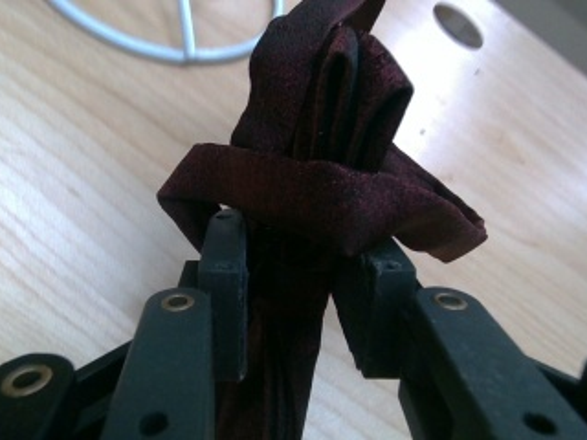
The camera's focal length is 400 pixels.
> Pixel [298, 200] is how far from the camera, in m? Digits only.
0.084
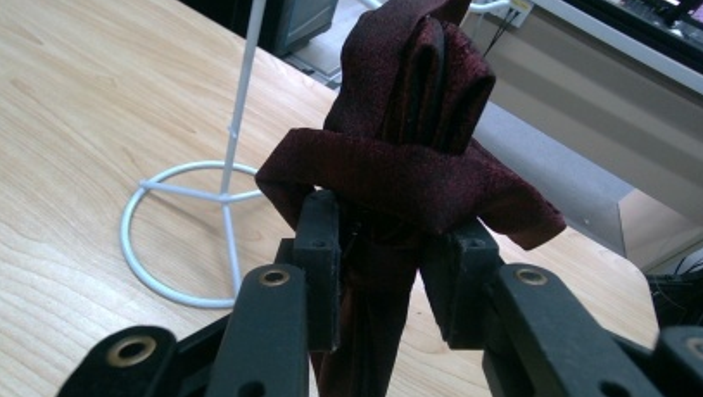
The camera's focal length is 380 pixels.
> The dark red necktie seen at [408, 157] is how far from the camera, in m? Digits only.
0.082
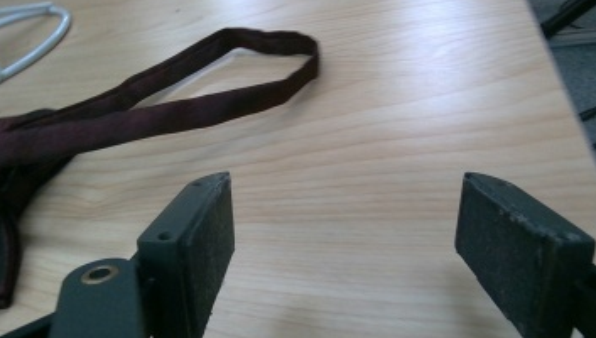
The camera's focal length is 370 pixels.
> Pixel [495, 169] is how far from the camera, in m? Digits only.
0.132
